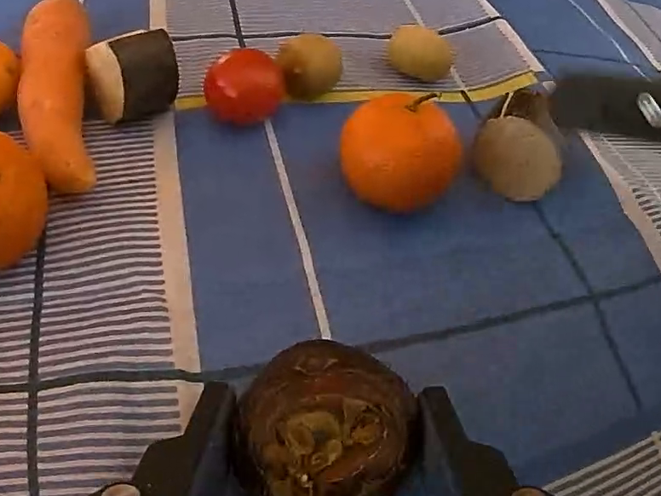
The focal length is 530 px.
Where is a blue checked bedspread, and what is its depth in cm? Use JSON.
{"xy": [411, 281], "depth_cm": 15.7}
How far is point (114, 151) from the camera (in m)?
0.170
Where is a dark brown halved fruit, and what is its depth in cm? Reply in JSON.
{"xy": [326, 455], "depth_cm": 9.6}
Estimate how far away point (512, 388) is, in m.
0.141
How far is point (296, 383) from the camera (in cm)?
10.3
